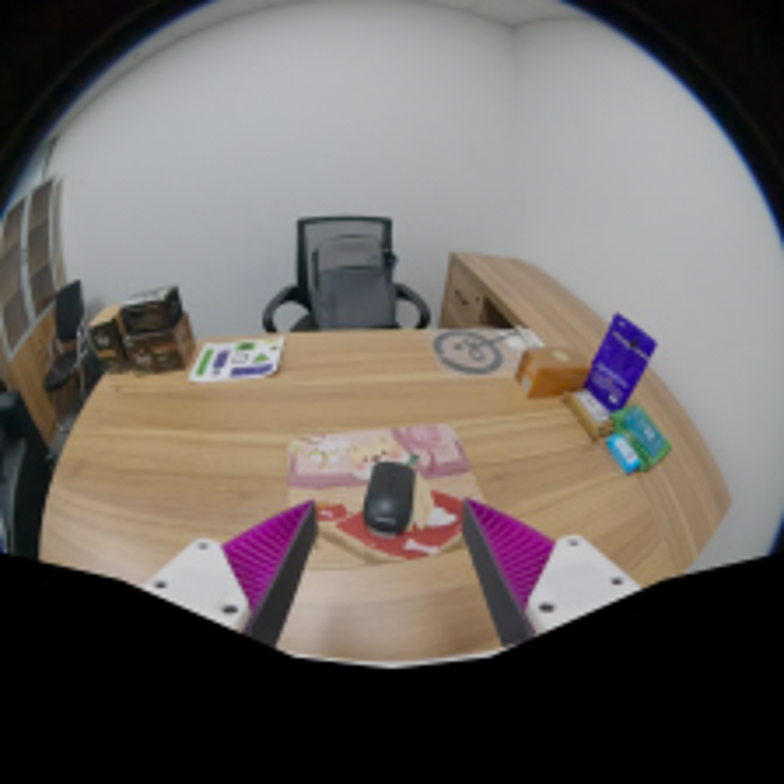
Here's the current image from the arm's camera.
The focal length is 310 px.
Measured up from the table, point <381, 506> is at 3 cm.
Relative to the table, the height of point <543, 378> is 5 cm.
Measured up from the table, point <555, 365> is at 7 cm.
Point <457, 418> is 0 cm above the table.
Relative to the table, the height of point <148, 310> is 15 cm.
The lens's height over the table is 36 cm.
